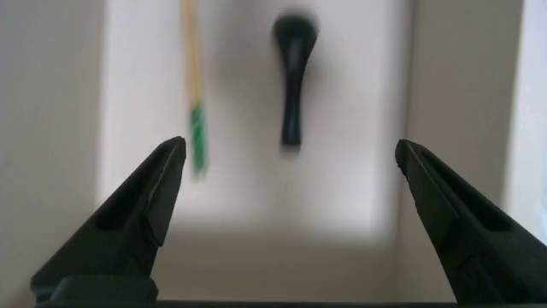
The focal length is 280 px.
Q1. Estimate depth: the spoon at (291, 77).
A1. 29.5 cm

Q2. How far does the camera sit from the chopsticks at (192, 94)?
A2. 31.0 cm

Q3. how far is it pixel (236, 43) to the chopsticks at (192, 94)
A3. 7.4 cm

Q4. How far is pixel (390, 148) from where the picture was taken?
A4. 30.6 cm

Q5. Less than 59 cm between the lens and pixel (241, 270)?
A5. Yes

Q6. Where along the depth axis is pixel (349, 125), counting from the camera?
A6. 30.9 cm

